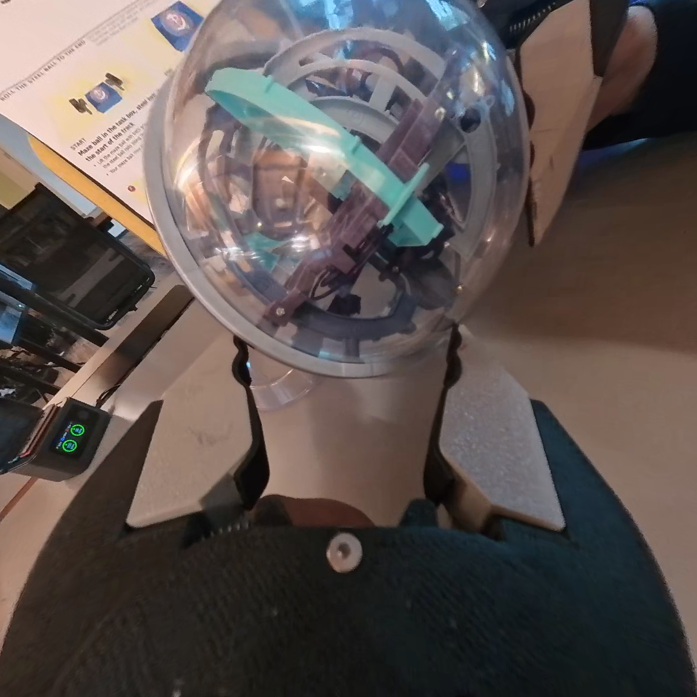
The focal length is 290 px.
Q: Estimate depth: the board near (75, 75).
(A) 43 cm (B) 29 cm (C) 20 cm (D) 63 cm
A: (B) 29 cm
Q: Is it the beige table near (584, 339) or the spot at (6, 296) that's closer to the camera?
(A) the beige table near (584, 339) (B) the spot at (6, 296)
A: (A) the beige table near (584, 339)
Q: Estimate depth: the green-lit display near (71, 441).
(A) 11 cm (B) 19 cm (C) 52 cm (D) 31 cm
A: (D) 31 cm
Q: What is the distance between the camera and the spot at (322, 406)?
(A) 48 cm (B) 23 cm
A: (B) 23 cm
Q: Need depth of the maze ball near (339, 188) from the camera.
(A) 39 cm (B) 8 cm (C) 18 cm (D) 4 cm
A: (B) 8 cm
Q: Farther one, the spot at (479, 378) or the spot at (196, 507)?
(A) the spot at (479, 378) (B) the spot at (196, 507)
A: (A) the spot at (479, 378)
